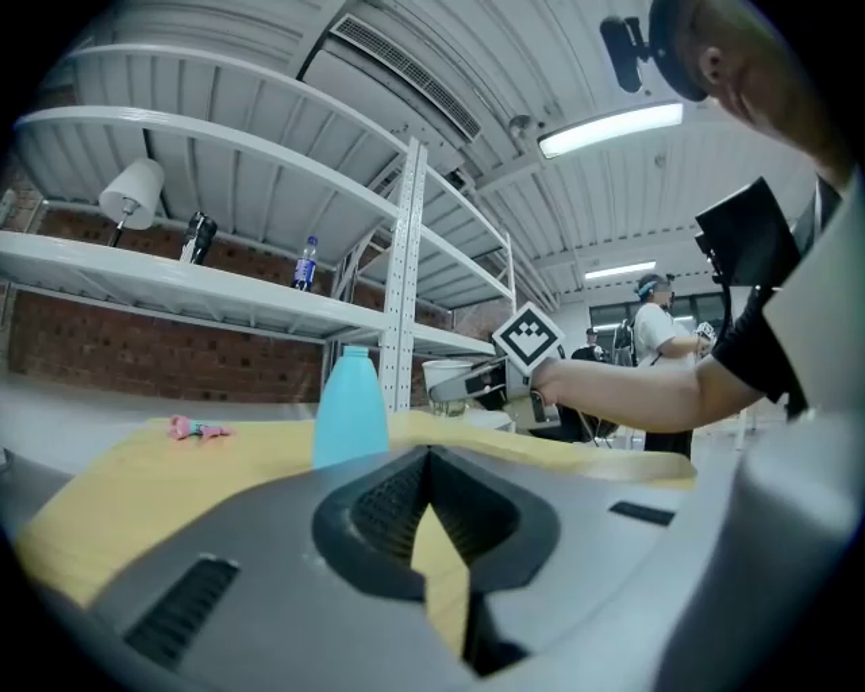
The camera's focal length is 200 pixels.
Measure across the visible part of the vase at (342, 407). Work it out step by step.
Real span ≈ 6.5 cm
Opposite edges: (319, 407), (384, 407)
Span in pixels = 384 - 319 = 65 px
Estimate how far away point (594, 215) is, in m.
2.002
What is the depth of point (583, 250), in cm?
267.2
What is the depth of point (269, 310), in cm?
48.2
